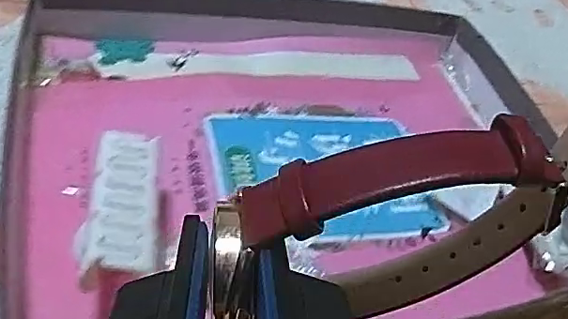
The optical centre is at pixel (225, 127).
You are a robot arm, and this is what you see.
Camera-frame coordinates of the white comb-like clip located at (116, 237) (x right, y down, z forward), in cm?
-4.1, 5.2, 20.6

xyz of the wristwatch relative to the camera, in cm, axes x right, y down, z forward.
1.4, 1.8, 10.4

